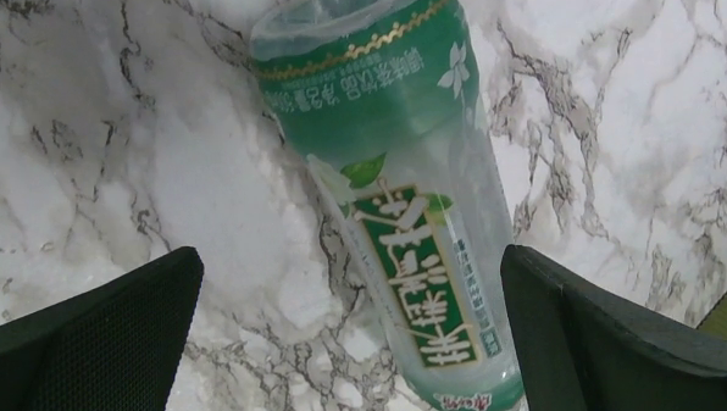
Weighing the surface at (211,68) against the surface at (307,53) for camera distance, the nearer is the surface at (307,53).
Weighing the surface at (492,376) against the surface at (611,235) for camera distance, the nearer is the surface at (492,376).
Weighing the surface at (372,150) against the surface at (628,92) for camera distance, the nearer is the surface at (372,150).
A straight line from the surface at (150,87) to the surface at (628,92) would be 23.1 centimetres long.
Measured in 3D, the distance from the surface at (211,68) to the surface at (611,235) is 24.7 centimetres.
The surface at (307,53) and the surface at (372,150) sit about 3.1 centimetres from each other.
